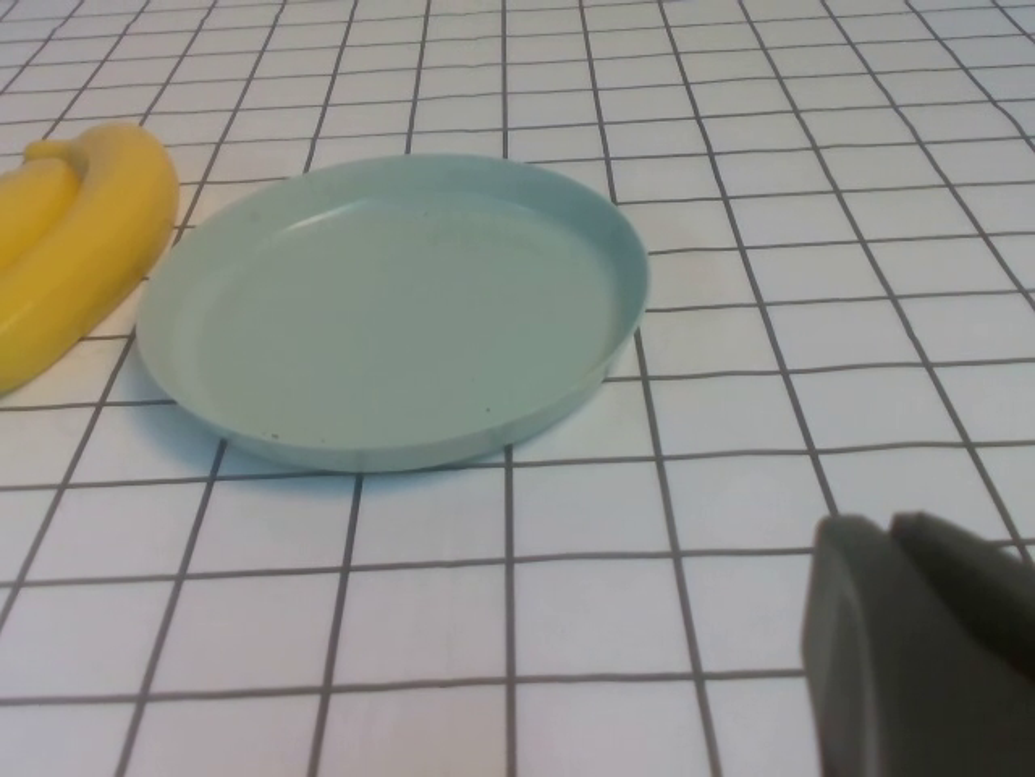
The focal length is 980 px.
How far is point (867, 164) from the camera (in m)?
0.489
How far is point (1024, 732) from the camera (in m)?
0.072
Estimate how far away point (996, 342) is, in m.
0.373
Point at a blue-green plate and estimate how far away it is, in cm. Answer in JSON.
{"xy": [397, 311], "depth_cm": 40.1}
